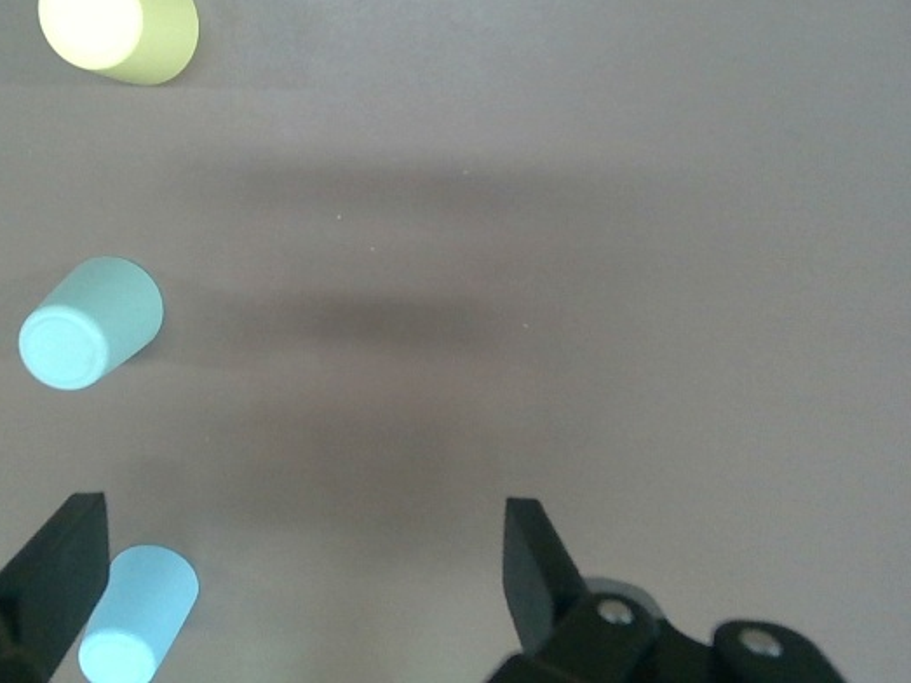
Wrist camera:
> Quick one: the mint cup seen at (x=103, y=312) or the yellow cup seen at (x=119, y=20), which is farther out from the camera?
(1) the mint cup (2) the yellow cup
1
